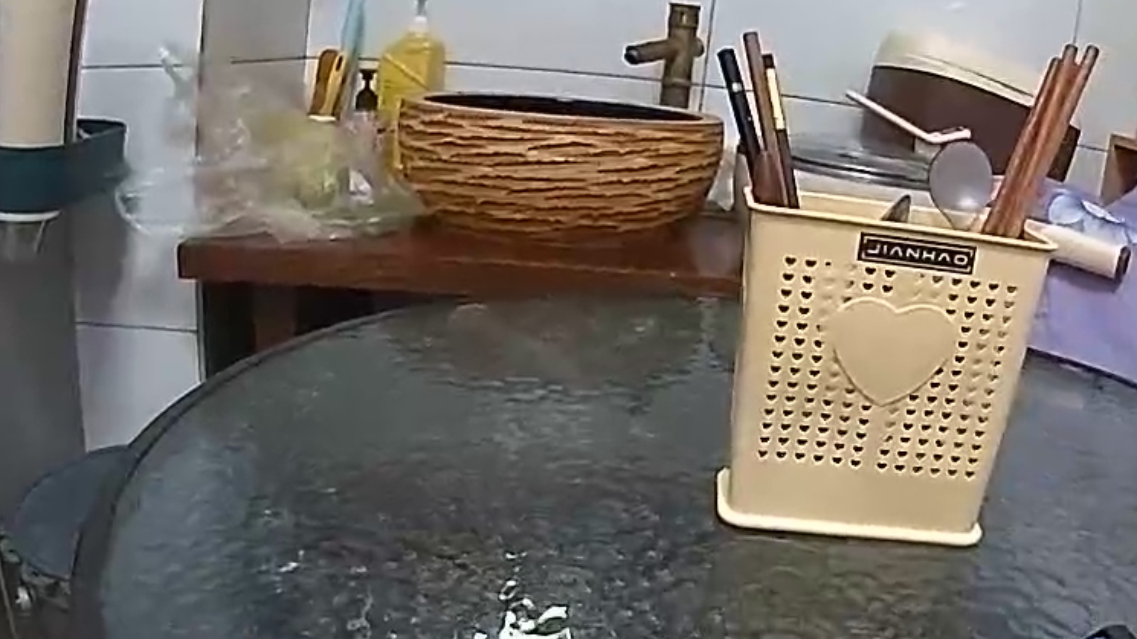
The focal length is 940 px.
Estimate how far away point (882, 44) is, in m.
1.240
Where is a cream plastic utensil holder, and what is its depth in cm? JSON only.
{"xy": [876, 377], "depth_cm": 42.4}
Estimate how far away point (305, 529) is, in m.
0.398
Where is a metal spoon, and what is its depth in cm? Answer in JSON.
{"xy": [960, 182], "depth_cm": 45.5}
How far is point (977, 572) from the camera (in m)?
0.432
